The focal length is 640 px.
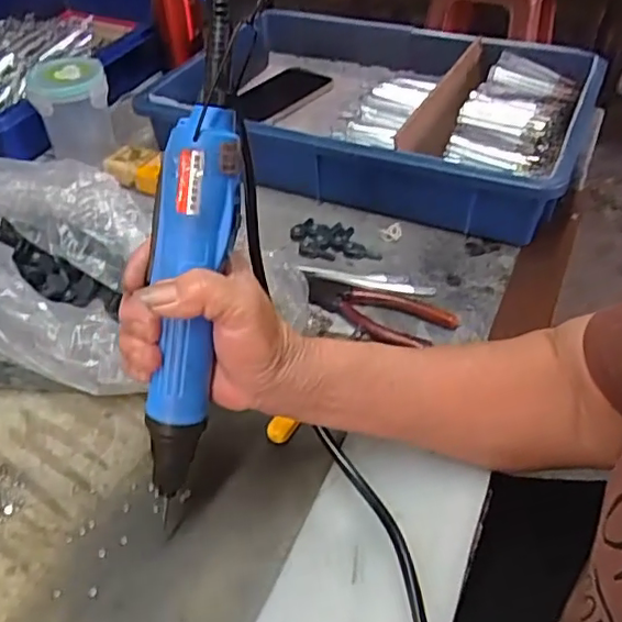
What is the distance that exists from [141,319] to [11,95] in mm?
480

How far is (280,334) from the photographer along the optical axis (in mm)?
332

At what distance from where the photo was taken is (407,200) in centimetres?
57.4

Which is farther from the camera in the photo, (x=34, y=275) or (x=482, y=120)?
(x=482, y=120)

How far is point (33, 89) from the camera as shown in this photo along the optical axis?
59.9cm

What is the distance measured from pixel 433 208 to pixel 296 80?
32.3 cm

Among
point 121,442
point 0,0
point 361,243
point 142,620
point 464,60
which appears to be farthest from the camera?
point 0,0

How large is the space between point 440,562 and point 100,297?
33.9cm

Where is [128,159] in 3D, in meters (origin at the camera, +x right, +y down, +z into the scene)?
(-0.187, -0.155, 0.645)

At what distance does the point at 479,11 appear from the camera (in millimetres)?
1415

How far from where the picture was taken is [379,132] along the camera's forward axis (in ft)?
2.19

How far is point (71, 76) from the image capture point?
0.62 metres

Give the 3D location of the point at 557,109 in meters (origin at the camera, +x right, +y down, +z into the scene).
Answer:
(0.241, -0.198, 0.630)

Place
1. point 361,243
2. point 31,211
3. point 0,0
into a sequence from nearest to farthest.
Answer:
point 31,211
point 361,243
point 0,0

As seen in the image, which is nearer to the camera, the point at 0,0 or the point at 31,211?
the point at 31,211

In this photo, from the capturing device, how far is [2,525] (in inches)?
15.60

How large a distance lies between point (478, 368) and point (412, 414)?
0.05 m

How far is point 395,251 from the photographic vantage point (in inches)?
22.34

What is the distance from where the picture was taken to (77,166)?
48.7 cm

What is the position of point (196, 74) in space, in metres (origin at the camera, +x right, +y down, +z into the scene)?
(-0.122, -0.252, 0.670)

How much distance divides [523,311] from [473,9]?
44.65 inches

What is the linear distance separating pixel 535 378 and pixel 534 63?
43.3 centimetres

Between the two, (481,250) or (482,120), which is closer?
(481,250)
